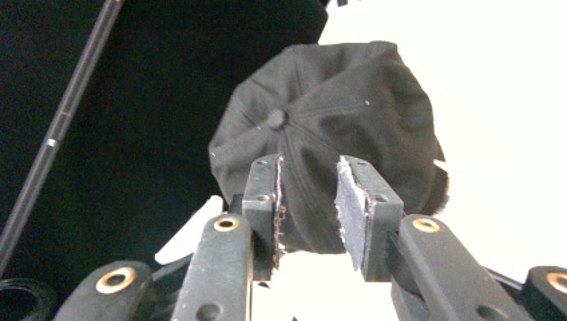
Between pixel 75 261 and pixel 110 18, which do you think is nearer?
pixel 110 18

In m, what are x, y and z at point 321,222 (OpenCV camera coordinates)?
(0.034, 0.055, 0.256)

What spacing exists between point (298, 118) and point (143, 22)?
3.525 feet

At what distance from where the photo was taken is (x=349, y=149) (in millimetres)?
237

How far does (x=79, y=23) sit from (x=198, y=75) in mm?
416

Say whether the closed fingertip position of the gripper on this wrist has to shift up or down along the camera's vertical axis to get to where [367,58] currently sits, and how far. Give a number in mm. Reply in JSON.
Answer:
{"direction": "up", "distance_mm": 94}

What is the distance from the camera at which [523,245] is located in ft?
0.918

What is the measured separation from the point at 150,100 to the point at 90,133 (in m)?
0.240

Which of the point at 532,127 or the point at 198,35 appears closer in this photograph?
the point at 532,127

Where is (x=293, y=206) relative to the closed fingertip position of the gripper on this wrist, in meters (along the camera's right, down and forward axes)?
(0.000, 0.034, 0.140)

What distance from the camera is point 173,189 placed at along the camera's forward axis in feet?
4.077

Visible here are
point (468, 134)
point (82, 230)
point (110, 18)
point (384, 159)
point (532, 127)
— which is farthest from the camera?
point (82, 230)

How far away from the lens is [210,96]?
1.229 m

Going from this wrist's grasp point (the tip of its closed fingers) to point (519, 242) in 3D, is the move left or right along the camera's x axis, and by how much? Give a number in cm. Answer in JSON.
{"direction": "right", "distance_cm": 22.3}

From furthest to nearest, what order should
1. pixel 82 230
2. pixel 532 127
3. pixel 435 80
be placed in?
pixel 82 230 > pixel 435 80 > pixel 532 127

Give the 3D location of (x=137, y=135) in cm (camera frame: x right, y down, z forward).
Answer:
(-56.8, -9.5, 112.8)

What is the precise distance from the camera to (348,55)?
26.7cm

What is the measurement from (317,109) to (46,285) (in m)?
1.362

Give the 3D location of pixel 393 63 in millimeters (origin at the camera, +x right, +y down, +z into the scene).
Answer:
(93, -82, 244)

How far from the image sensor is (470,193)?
0.330m

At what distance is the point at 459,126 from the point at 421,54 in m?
0.142

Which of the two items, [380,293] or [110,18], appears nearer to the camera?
[380,293]

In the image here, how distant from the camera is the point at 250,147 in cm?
25.8

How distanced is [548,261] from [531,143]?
11.7 centimetres

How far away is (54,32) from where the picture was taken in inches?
36.67

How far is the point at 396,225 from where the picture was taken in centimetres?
7.6

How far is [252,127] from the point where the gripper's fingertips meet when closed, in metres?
0.166
